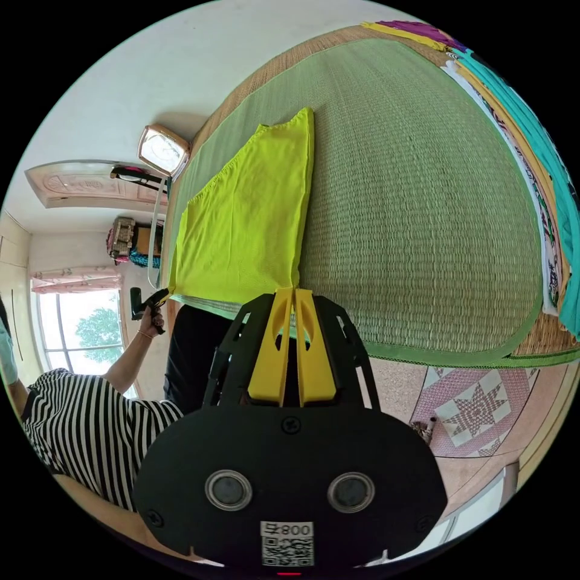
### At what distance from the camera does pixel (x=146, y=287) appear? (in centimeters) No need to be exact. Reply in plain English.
From the lens, pixel (x=146, y=287) is about 233 cm away.

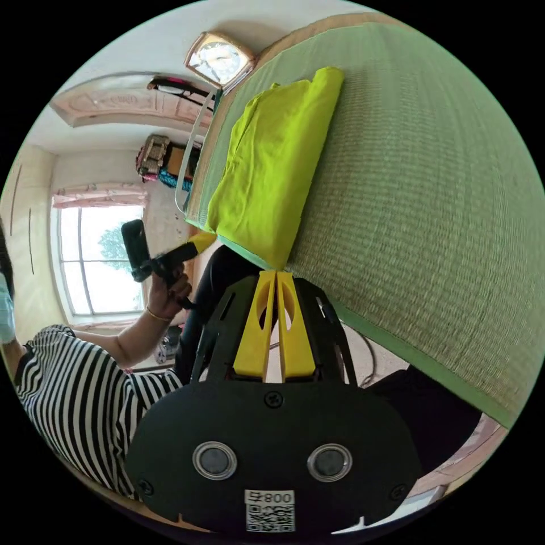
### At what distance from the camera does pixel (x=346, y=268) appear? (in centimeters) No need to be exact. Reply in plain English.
From the lens, pixel (x=346, y=268) is about 16 cm away.

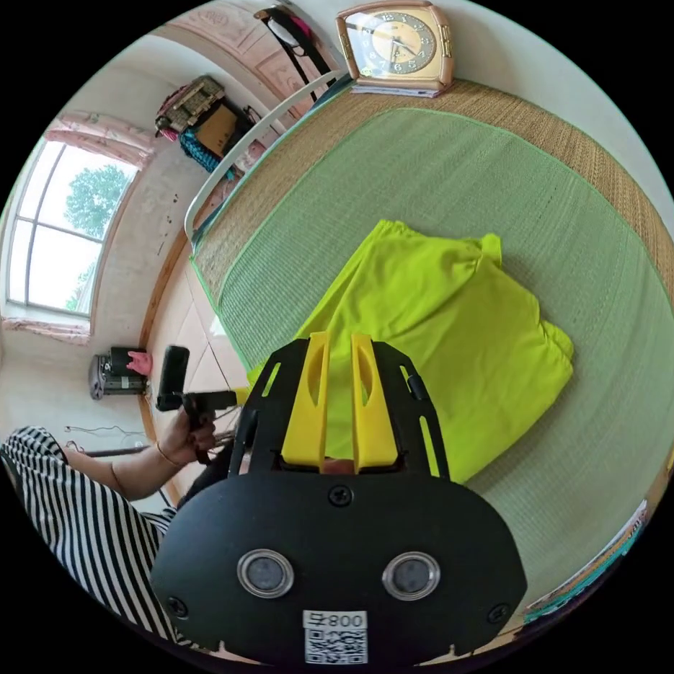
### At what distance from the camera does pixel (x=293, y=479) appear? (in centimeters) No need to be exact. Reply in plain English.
From the lens, pixel (x=293, y=479) is about 5 cm away.

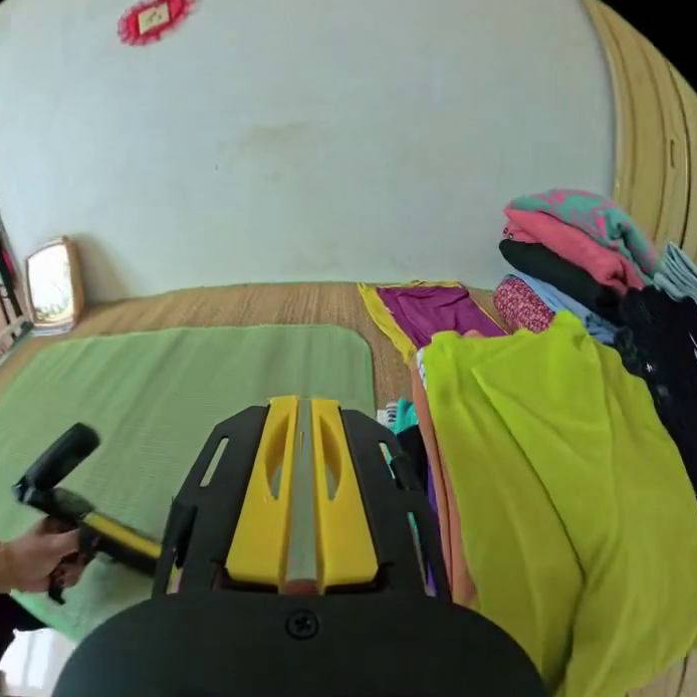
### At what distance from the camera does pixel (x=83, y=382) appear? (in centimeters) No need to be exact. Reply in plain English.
From the lens, pixel (x=83, y=382) is about 52 cm away.

